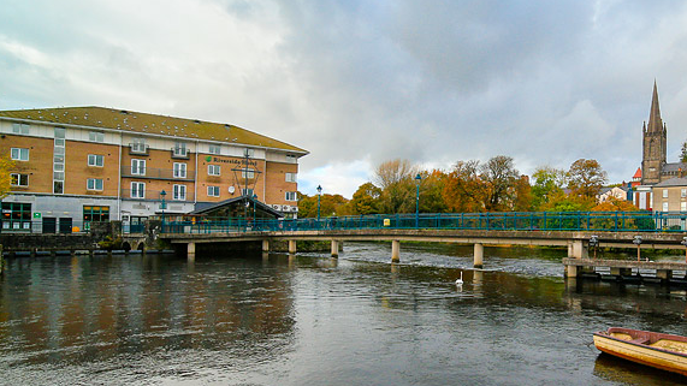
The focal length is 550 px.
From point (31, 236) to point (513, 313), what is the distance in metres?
47.5

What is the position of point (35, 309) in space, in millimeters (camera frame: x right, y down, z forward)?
(-11520, 4349, 24418)

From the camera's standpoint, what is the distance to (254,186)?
71799 millimetres

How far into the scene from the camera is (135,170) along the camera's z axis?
67.8m

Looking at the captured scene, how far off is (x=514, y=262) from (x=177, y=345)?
3431 centimetres

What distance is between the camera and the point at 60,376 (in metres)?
14.5

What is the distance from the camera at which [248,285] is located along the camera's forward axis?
3254 cm

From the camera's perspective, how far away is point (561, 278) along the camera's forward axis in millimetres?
33017

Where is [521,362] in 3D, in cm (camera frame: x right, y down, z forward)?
(461, 435, 1408)

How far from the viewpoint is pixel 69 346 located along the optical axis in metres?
17.6

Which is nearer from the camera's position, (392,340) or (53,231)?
(392,340)

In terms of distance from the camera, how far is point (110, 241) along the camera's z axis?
5714 cm

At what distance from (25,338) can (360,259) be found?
34633 mm

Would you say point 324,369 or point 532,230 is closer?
point 324,369

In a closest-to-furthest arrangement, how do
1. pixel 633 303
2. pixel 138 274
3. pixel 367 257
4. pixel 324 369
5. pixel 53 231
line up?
pixel 324 369
pixel 633 303
pixel 138 274
pixel 367 257
pixel 53 231

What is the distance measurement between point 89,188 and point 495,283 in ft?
162

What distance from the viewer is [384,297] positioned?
2623 cm

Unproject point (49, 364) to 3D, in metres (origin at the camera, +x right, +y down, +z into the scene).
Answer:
(-6.97, 4.12, 15.59)

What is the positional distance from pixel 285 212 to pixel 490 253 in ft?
90.9

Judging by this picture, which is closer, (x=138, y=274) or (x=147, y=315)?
(x=147, y=315)

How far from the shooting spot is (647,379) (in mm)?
12043

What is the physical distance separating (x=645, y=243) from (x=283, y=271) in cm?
2433

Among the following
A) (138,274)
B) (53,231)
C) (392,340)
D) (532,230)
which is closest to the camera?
(392,340)
